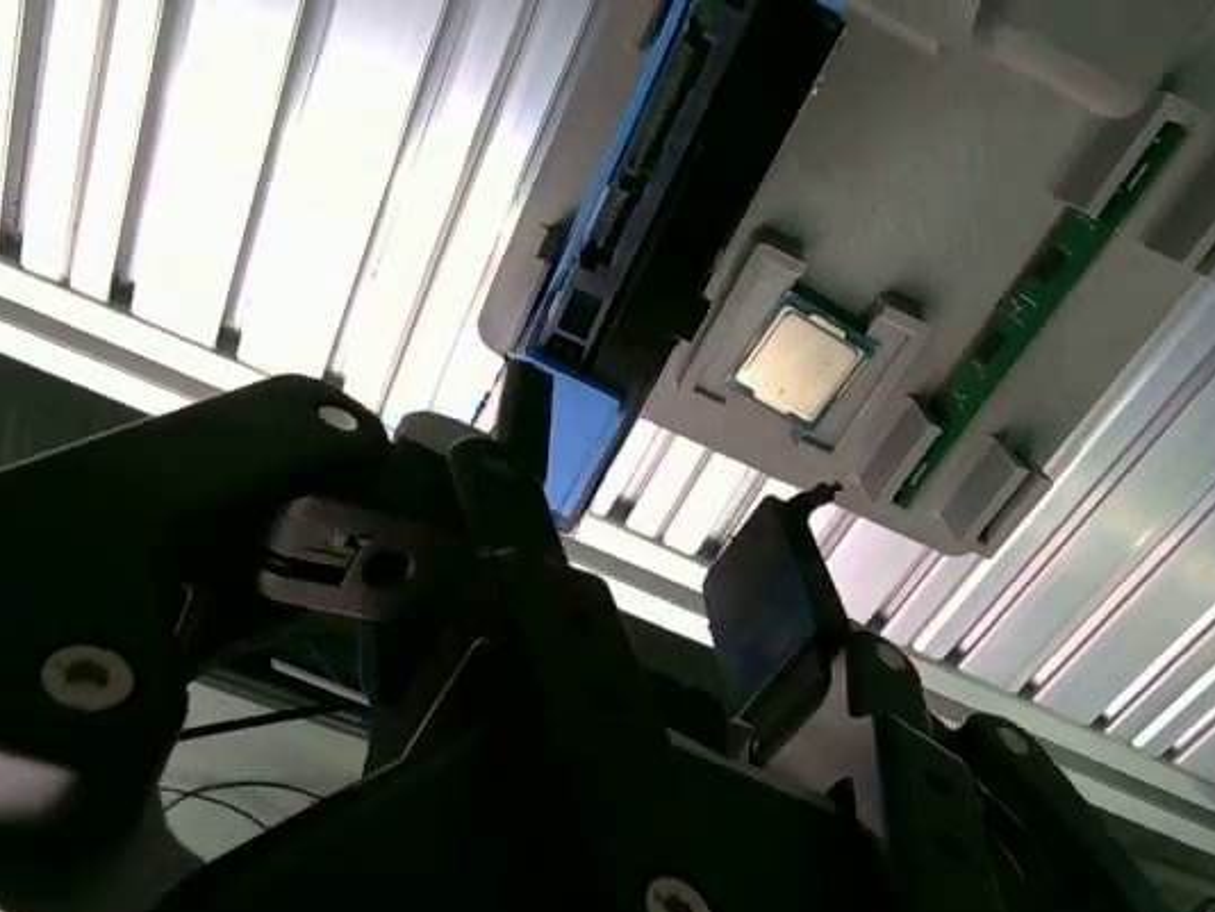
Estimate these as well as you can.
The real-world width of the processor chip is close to 1.3 in.
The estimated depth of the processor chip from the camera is 11.6 in.
